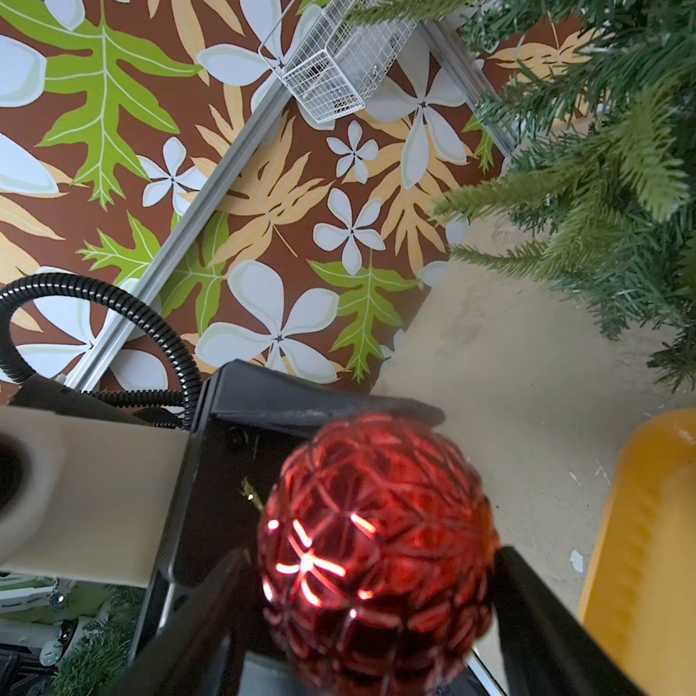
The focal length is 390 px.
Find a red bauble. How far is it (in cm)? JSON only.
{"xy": [377, 532], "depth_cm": 7.4}
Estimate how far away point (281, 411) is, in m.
0.13
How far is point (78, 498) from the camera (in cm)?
11.4
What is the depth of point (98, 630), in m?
0.69
